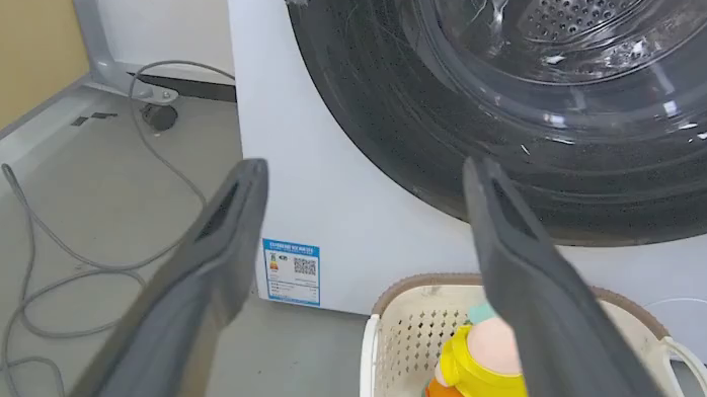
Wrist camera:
1. Roughly how far is the spot at pixel column 694, row 318 from the spot at pixel column 239, row 373 in the actual scene? Round it.
52 centimeters
2. Could you tell me how far apart the spot at pixel column 3, row 59 and the spot at pixel column 129, row 280 really are? Round it.
45 centimeters
3. Nearer to camera: the spot at pixel column 551, row 107, or the spot at pixel column 3, row 59?
the spot at pixel column 551, row 107
